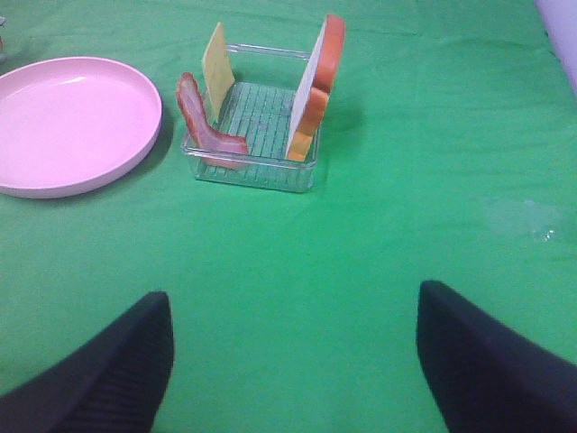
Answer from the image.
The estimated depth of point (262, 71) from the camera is 595 millimeters.
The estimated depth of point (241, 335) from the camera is 365 millimeters.
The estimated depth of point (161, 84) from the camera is 566 millimeters.
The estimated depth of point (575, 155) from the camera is 524 millimeters.
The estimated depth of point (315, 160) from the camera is 440 millimeters.
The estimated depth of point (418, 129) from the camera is 540 millimeters.
